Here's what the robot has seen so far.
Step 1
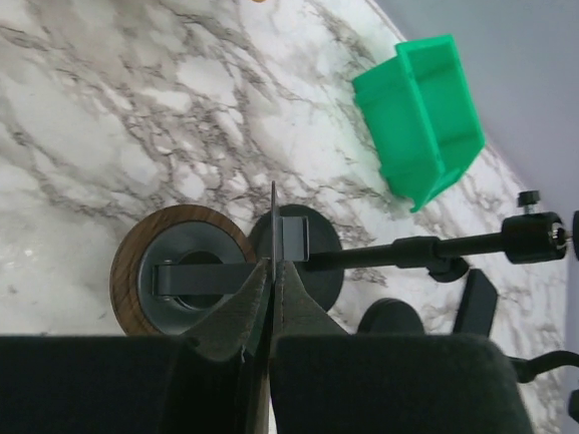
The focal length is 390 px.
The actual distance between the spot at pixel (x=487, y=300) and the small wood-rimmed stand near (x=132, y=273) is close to 53 cm.
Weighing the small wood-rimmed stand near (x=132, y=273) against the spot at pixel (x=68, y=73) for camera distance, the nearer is the small wood-rimmed stand near (x=132, y=273).
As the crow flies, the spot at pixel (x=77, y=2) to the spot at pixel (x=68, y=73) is 6 cm.
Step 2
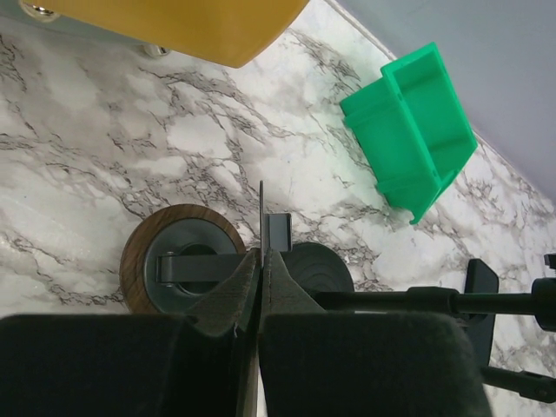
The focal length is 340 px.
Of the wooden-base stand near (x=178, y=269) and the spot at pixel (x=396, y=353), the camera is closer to the spot at pixel (x=396, y=353).
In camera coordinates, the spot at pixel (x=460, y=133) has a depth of 43 cm.
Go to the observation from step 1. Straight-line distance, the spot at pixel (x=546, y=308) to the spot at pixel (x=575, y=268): 18 cm.
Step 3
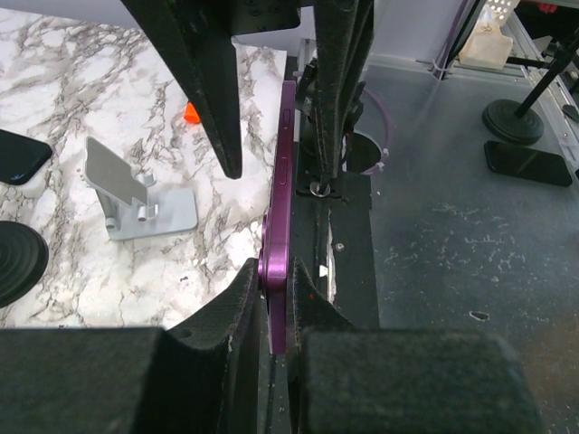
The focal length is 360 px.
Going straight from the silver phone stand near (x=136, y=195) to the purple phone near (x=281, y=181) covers 32 cm.
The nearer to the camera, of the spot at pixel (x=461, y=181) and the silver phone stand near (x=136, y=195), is the silver phone stand near (x=136, y=195).
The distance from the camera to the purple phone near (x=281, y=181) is 15 cm.
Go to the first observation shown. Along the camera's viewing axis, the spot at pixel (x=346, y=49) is 47 cm out.
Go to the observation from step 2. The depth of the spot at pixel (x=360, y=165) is 42 cm.
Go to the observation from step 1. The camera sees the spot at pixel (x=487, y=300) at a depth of 57 cm.
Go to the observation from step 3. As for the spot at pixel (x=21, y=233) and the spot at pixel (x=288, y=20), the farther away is the spot at pixel (x=21, y=233).
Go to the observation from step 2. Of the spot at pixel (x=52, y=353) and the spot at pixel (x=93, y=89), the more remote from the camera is the spot at pixel (x=93, y=89).
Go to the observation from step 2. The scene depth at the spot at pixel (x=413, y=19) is 45 cm.
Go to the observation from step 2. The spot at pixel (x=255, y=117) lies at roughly 34 cm from the camera.
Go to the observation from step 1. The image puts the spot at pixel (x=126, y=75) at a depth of 30 cm.
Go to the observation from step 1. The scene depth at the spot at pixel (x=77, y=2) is 29 cm.
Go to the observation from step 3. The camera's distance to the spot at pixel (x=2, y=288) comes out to 38 cm.
